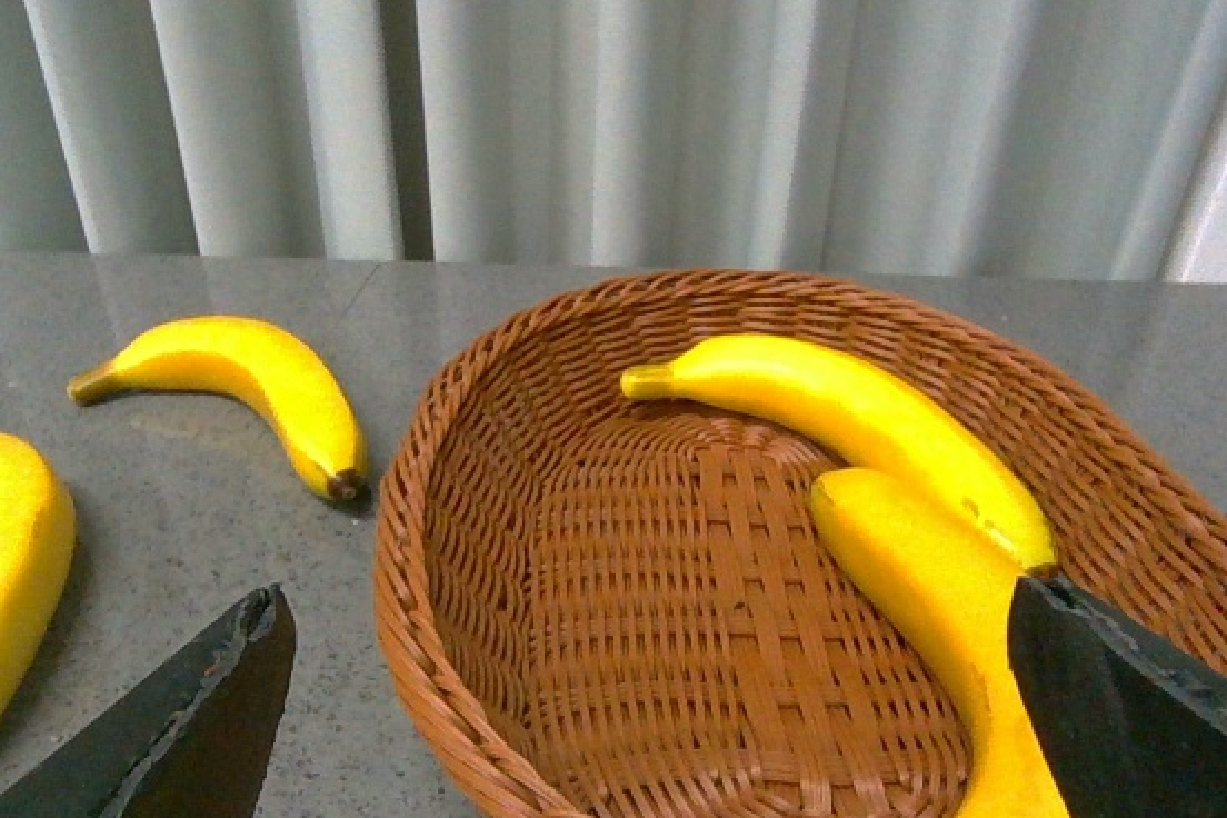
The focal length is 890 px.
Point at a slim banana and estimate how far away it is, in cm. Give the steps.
Position in the image: (814, 390)
Edge pixels: (685, 352), (1036, 503)
Size in the image = √((1036 − 685)² + (503 − 352)²) = 382 px
Physical size ≈ 15.8 cm
Depth = focal length × physical size / size in the image = 890 × 15.8 / 382 = 36.8 cm
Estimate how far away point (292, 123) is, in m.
0.63
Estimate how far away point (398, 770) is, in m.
0.26
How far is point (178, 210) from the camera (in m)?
0.66
